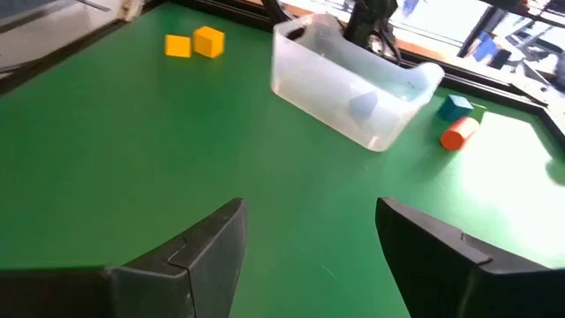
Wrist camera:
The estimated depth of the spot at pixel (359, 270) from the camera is 24.5 centimetres.
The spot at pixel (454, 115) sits 43.9 centimetres from the camera.
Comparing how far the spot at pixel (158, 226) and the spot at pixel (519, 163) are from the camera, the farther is the spot at pixel (519, 163).
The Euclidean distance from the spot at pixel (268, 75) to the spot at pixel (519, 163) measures 38.8 centimetres.
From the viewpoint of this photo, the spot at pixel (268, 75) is 42.4 centimetres away.
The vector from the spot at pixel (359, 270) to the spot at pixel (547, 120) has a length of 51.8 centimetres.
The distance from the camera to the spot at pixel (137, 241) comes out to 22.0 centimetres.
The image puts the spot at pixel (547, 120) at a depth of 51.8 centimetres.
